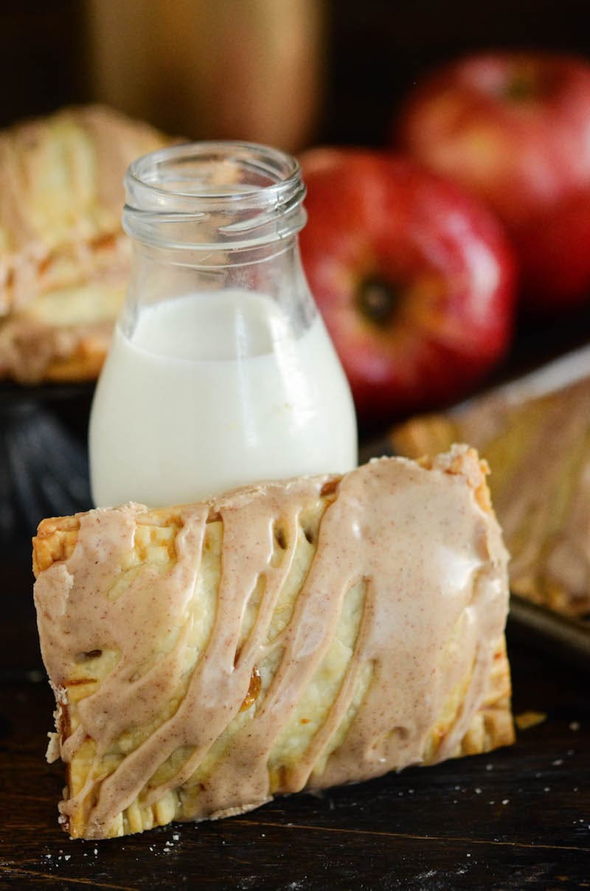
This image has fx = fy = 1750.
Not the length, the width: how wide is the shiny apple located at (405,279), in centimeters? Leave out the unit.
8.9
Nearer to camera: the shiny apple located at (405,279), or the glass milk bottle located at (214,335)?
glass milk bottle
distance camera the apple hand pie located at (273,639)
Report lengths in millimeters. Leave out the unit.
393
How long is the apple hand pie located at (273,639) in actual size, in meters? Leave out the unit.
0.105
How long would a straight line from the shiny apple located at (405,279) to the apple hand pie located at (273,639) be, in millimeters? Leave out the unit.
220
